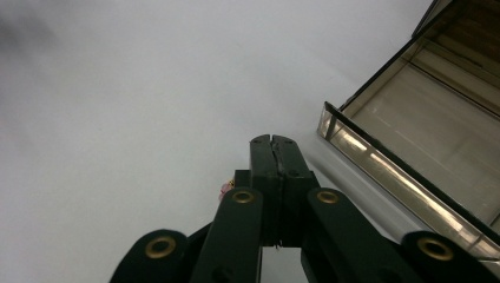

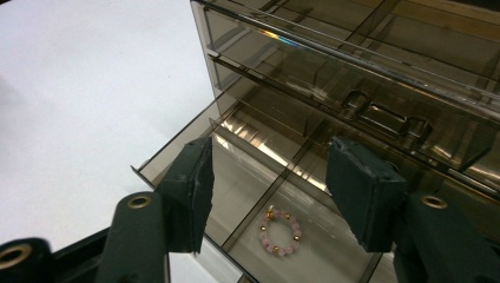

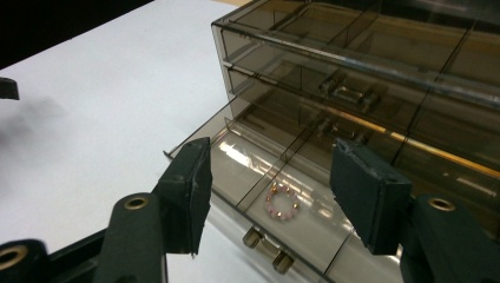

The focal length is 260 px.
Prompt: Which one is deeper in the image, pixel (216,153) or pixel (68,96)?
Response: Pixel (68,96).

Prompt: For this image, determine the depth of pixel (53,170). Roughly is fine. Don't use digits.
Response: Ten inches.

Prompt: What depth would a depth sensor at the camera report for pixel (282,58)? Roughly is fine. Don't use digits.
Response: Seven inches.

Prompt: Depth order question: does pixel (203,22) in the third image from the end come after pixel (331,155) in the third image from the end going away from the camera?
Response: Yes.

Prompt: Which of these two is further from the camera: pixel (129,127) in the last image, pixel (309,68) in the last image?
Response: Pixel (129,127) in the last image.

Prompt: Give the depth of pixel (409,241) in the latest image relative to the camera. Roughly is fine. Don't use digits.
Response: Three inches.

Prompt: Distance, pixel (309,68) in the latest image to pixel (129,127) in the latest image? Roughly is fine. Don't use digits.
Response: Eight inches.

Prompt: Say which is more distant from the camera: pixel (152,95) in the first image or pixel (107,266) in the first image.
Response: Pixel (152,95) in the first image.

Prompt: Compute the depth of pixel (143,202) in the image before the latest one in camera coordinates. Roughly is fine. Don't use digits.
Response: Three inches.

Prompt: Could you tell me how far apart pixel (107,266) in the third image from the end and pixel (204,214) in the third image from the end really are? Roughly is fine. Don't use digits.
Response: Two inches.

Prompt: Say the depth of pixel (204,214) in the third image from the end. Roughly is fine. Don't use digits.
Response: Five inches.

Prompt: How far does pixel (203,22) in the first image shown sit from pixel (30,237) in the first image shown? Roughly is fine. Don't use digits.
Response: Six inches.

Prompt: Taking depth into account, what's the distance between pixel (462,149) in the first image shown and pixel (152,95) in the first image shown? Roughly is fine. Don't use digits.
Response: Seven inches.

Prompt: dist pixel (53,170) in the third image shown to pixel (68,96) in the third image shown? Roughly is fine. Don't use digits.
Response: Five inches.

